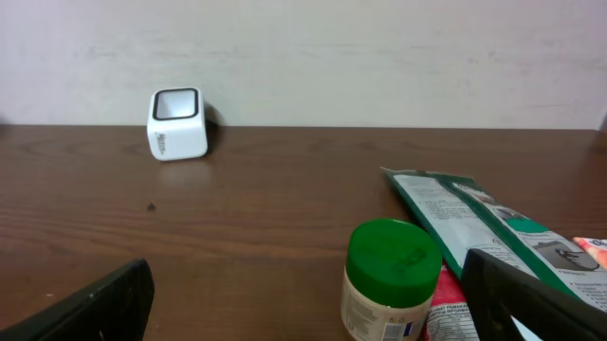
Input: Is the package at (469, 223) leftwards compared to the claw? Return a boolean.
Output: false
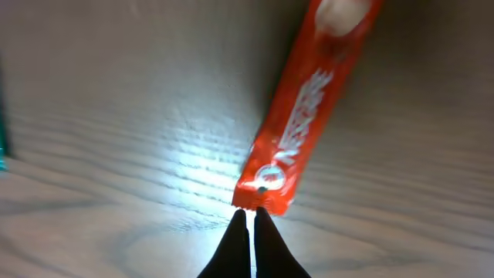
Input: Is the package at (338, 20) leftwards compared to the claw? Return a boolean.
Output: false
